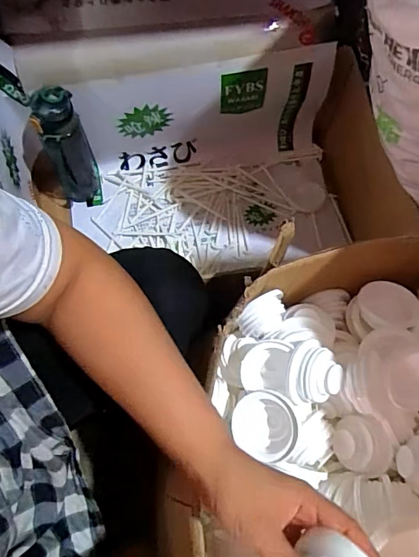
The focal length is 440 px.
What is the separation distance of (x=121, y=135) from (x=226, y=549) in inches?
28.33

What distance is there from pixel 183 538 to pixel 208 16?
746mm

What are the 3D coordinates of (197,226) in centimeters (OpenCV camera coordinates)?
(-2.6, -10.9, 91.8)

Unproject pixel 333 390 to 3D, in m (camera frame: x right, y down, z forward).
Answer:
(0.134, 0.122, 0.478)

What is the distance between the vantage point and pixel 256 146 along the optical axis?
0.926 m

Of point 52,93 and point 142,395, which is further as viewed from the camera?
point 52,93

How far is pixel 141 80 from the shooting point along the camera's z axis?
29.31 inches

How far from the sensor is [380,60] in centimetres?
54.9

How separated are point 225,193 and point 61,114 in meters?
0.367

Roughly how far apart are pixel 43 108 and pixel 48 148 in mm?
105

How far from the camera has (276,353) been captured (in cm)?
52.3

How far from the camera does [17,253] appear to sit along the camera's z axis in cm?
30.8

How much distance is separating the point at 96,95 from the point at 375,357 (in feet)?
2.025

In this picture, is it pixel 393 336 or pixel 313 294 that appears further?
pixel 313 294

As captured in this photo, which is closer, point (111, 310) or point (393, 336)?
point (111, 310)

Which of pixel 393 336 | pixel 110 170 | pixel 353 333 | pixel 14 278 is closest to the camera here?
pixel 14 278

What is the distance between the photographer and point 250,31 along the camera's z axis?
2.446 ft

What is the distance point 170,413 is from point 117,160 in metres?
0.696

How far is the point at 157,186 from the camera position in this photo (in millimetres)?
935

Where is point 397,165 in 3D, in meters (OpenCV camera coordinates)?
(0.287, -0.174, 0.673)

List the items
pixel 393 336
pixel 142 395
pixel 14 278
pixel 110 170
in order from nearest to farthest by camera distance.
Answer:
pixel 14 278 < pixel 142 395 < pixel 393 336 < pixel 110 170

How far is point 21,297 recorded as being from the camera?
1.075 feet

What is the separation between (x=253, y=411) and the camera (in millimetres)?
487
